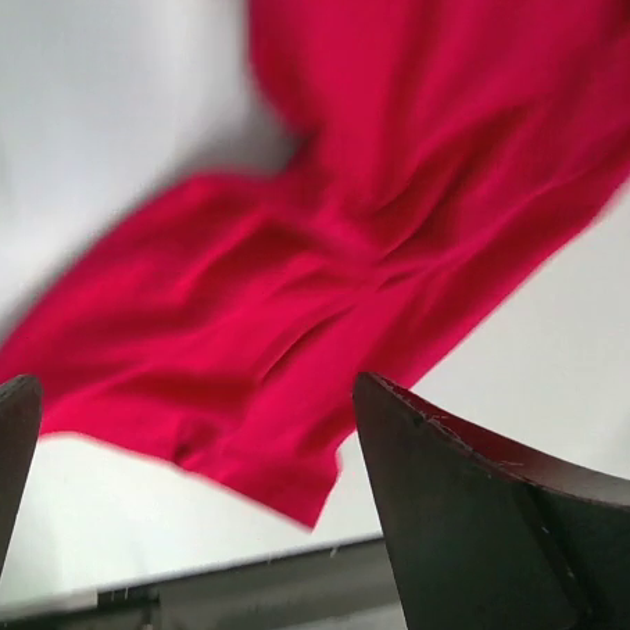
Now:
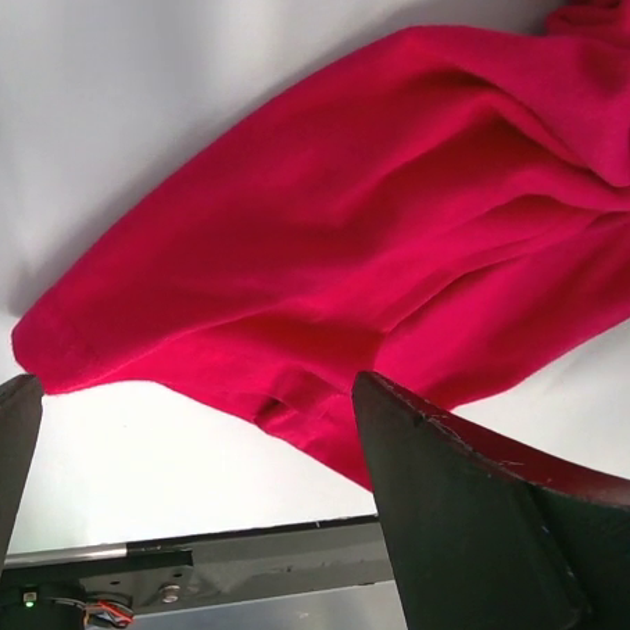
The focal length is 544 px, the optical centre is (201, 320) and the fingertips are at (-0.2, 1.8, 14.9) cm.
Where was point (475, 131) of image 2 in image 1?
[257, 234]
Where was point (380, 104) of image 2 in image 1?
[188, 223]
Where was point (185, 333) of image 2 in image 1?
[93, 391]
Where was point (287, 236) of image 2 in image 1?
[146, 316]
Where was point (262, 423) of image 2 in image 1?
[181, 463]
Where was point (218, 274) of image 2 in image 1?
[101, 347]
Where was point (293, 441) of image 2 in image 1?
[213, 476]
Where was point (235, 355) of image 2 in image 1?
[138, 409]
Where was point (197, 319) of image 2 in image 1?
[99, 380]
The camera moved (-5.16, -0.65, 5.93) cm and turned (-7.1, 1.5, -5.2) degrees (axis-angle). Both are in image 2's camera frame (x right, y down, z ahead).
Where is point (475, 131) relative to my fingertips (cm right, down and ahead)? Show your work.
In image 1: (257, 234)
Lens distortion: small
Corrected for the turn = (257, 234) rotated by (7.1, -1.5, 5.2) degrees = (255, 169)
Shift in x = 255 - 475 = -220 px
Pixels from centre = 255 - 201 = 54 px
Depth = (focal length * move right - pixels from centre * move ahead) / shift = (544 * (-5.16) - 54 * 5.93) / (-220) = (-2807.04 - 320.22) / (-220) = -3127.26 / (-220) = 14.2 cm
Right of the camera = (x - centre x) * depth / focal length = (475 - 201) * 14.2 / 544 = 7.2 cm
Down from the camera = (y - centre y) * depth / focal length = (131 - 320) * 14.2 / 544 = -4.9 cm
From the fingertips = (right, down, depth) - fingertips = (7.2, -4.9, 14.2) - (-0.2, 1.8, 14.9) = (7.4, -6.7, -0.7) cm
Between the fingers? no
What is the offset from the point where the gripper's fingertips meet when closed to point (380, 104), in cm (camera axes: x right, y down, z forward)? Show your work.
In image 1: (188, 223)
Lens distortion: small
Corrected for the turn = (188, 223) rotated by (7.1, -1.5, 5.2) degrees = (185, 150)
Shift in x = 185 - 380 = -195 px
Pixels from centre = 185 - 201 = -16 px
Depth = (focal length * move right - pixels from centre * move ahead) / shift = (544 * (-5.16) - (-16) * 5.93) / (-195) = (-2807.04 - (-94.88)) / (-195) = -2712.16 / (-195) = 13.9 cm
Right of the camera = (x - centre x) * depth / focal length = (380 - 201) * 13.9 / 544 = 4.6 cm
Down from the camera = (y - centre y) * depth / focal length = (104 - 320) * 13.9 / 544 = -5.5 cm
From the fingertips = (right, down, depth) - fingertips = (4.6, -5.5, 13.9) - (-0.2, 1.8, 14.9) = (4.8, -7.3, -1.0) cm
Between the fingers? no
